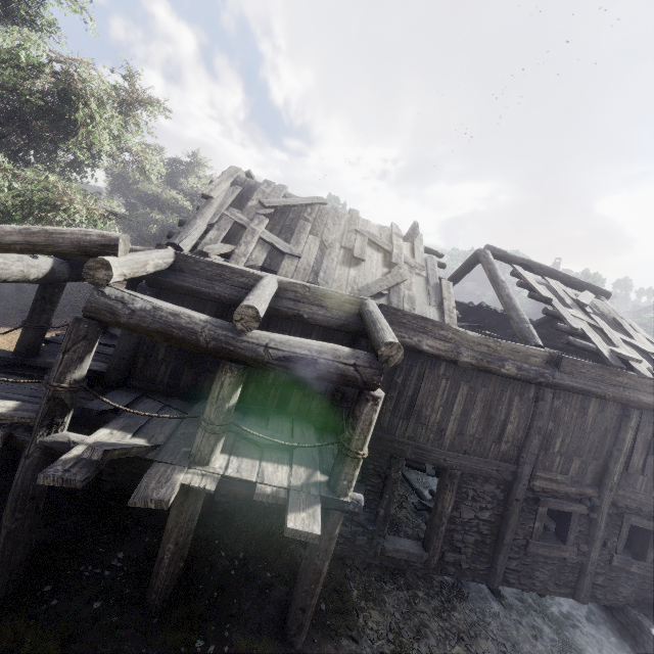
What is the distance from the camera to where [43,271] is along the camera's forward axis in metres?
6.49

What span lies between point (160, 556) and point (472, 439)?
679 cm

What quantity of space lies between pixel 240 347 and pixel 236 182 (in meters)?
7.38

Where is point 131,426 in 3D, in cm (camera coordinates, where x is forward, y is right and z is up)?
(552, -330, -168)

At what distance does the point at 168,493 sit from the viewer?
4.38m

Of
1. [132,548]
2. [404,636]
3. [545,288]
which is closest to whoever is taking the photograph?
[132,548]

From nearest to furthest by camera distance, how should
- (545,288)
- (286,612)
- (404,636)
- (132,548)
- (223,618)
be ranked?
(223,618) < (286,612) < (132,548) < (404,636) < (545,288)

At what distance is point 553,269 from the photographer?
40.4ft

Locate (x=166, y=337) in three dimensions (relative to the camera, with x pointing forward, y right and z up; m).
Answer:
(4.87, -2.40, -0.16)

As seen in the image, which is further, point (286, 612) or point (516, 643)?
point (516, 643)

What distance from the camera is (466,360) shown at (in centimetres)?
761

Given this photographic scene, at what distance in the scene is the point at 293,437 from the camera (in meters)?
6.56

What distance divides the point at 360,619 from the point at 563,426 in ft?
21.3

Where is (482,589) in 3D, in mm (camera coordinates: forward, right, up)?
(9188, 4378, -7364)

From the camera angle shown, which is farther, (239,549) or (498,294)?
(498,294)

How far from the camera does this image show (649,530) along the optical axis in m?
8.67

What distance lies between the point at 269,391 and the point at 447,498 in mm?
5015

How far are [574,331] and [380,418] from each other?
609 centimetres

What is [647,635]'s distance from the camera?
26.4 feet

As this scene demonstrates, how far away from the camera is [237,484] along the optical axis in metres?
5.16

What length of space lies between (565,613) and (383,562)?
612cm

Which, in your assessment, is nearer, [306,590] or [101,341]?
[306,590]

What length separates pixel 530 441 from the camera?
25.9 feet
